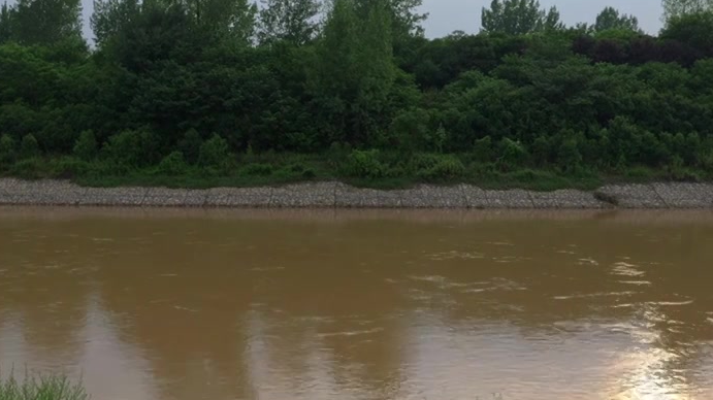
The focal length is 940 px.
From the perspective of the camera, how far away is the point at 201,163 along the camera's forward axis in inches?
1476

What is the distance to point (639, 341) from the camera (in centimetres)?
1496

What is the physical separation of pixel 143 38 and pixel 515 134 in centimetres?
1628

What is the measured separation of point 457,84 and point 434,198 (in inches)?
409

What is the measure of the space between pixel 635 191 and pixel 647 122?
5.09m

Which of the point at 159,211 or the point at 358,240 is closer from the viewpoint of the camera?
the point at 358,240

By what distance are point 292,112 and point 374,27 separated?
4.95 meters

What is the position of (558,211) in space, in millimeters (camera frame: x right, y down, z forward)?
(7318, 431, 34911)

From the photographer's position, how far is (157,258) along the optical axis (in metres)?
22.5

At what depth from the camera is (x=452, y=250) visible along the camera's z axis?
24.9 m

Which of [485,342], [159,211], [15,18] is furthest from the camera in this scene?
[15,18]

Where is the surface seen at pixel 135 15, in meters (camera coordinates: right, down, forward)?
(-9.62, -8.03, 40.44)

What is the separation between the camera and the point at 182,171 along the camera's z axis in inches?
1457

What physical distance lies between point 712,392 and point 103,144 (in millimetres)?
31010

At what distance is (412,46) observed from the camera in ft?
158

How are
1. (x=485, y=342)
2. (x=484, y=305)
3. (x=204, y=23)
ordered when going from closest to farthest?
1. (x=485, y=342)
2. (x=484, y=305)
3. (x=204, y=23)

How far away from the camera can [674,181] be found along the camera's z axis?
123 ft

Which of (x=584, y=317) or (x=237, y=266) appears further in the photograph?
(x=237, y=266)

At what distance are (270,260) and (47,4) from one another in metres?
39.3

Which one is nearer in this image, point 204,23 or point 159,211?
point 159,211

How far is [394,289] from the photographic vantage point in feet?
62.7

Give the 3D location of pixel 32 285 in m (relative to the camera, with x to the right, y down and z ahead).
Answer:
(-6.63, 1.74, 18.82)

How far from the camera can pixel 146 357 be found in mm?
13124
